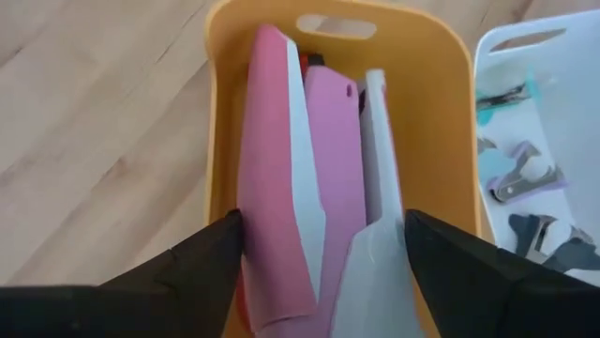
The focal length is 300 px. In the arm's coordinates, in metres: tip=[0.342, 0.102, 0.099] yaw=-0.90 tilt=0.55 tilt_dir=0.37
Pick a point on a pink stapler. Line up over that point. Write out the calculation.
Pink stapler: at (280, 188)
Going straight down, the gripper lands at: (326, 222)
Error right in the picture ≈ -0.018 m
Error up in the picture ≈ 0.011 m
Picture right, in the arm's axes = (cos(yaw), sin(yaw)) = (cos(-0.90), sin(-0.90)) = (0.622, -0.783)
Picture up, in the arm's axes = (-sin(yaw), cos(yaw)) = (0.783, 0.622)
Move = error right · picture right + error up · picture up = -0.018 · (0.622, -0.783) + 0.011 · (0.783, 0.622) = (-0.003, 0.021) m
Goal = tip + move = (0.342, 0.102) + (-0.003, 0.021) = (0.339, 0.123) m
Distance to move = √((-0.003)² + 0.021²) = 0.021 m
Lined up before the move (within 0.02 m)? 0.021 ≥ 0.02, so no
